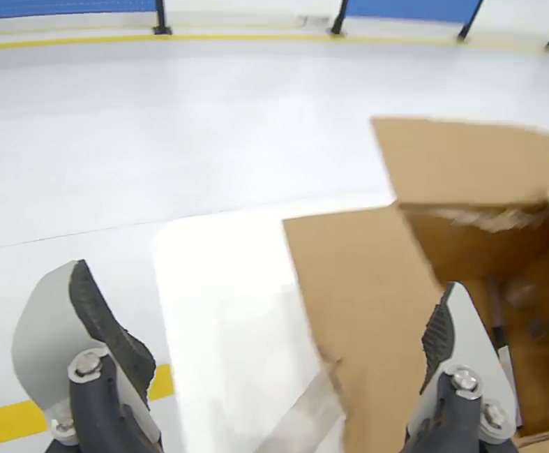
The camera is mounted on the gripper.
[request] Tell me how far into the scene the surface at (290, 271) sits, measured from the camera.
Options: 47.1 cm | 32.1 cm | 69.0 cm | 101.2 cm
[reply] 47.1 cm
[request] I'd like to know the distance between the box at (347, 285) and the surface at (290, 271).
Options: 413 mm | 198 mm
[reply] 198 mm
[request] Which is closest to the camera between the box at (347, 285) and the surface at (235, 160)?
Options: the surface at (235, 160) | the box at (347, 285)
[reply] the box at (347, 285)
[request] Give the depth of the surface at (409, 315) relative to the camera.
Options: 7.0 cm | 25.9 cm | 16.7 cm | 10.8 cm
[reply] 25.9 cm
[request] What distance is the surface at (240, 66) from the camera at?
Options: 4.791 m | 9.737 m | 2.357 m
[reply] 2.357 m
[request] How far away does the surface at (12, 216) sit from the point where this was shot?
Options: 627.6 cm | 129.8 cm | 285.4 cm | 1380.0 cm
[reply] 129.8 cm
